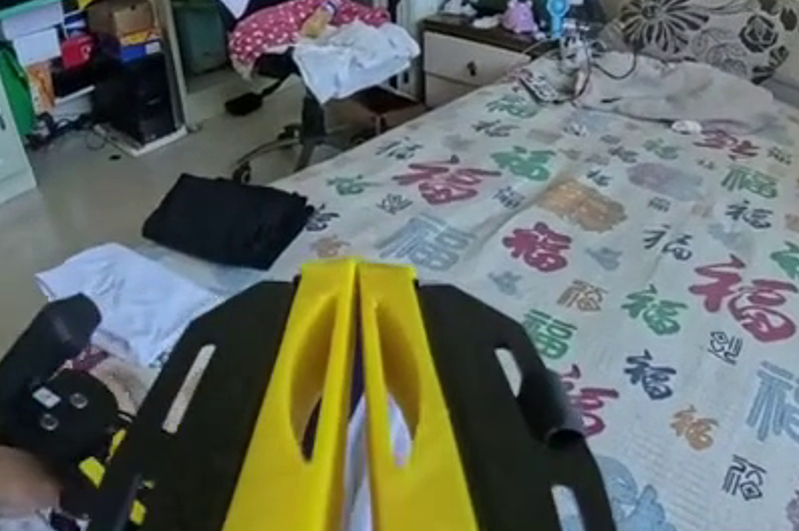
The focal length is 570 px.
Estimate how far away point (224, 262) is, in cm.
95.8
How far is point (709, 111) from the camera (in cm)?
138.8
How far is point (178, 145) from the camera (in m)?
2.344
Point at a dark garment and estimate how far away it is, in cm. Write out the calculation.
Pixel: (210, 220)
Edge pixels: (156, 211), (299, 235)
Apparent size = sqrt((299 - 156)^2 + (235 - 211)^2) = 145 px
Real size: about 27.2 cm
Distance from the camera = focal length * real size / apparent size = 570 * 27.2 / 145 = 106.9 cm
